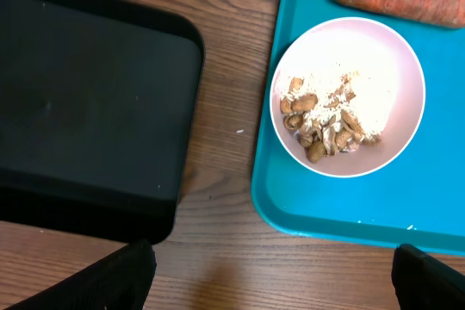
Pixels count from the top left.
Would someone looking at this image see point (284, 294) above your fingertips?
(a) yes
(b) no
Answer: (b)
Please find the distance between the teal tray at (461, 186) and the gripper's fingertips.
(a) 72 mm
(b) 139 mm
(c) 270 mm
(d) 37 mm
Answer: (c)
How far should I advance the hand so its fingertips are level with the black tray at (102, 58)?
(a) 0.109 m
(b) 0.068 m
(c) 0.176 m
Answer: (c)
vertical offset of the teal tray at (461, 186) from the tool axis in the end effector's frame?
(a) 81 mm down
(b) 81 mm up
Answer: (a)
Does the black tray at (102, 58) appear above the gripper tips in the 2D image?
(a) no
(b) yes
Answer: (b)
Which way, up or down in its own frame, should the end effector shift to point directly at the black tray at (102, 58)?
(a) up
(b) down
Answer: (a)
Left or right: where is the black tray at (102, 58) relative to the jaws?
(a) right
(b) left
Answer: (b)
